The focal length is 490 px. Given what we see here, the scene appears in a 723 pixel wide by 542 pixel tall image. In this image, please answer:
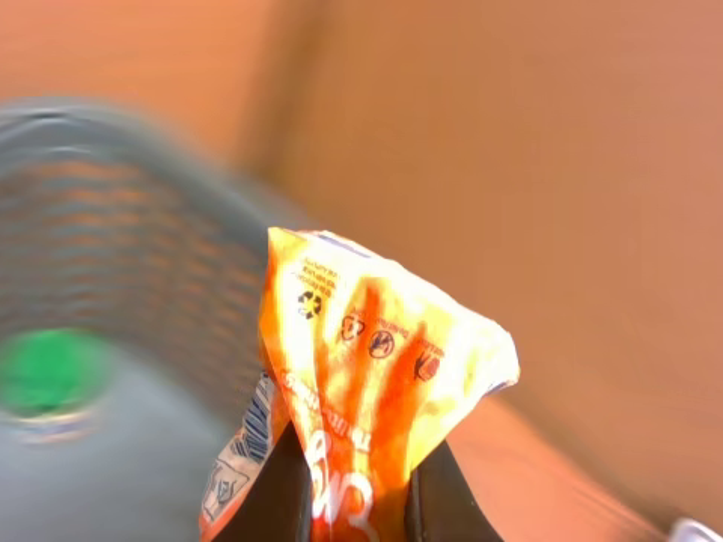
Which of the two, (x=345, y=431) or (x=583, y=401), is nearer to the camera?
(x=345, y=431)

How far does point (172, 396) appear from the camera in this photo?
47.0 cm

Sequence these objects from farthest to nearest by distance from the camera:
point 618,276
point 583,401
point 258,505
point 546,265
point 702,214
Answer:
1. point 583,401
2. point 546,265
3. point 618,276
4. point 702,214
5. point 258,505

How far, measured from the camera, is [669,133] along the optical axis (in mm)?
430

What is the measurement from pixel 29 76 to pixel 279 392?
18.64 inches

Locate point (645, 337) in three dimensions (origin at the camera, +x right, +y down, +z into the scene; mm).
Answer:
(300, 71, 532)

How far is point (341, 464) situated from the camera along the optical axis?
73mm

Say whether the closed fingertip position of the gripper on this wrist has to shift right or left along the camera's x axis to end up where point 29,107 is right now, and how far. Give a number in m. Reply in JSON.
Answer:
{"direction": "left", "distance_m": 0.203}

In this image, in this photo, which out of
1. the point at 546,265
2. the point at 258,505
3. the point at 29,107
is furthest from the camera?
the point at 546,265

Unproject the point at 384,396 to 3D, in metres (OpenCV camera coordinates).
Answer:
(0.004, 0.020, 0.076)

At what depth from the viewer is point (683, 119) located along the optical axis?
16.52 inches

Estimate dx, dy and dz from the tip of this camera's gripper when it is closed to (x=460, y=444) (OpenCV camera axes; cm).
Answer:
(12.6, 17.8, 50.8)

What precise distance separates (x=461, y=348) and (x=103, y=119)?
31.0 centimetres

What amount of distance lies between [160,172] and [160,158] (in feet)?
0.04

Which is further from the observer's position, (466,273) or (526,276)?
(466,273)

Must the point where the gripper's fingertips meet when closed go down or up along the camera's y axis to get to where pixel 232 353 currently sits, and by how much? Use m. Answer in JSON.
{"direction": "down", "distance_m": 0.037}

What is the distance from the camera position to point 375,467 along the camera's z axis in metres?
0.07

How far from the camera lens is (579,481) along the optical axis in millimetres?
635

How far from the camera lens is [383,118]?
23.12 inches

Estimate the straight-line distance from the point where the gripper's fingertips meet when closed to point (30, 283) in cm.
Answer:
38.3

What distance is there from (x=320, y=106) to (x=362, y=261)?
58.8 cm

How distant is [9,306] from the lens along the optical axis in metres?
0.37

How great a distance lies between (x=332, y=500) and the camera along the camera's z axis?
0.07 metres

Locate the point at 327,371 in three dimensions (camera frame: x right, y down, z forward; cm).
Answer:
(-0.6, 1.6, 7.9)

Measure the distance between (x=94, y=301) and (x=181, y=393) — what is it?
12.1cm

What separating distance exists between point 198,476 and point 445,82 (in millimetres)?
461

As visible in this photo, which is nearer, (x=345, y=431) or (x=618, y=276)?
(x=345, y=431)
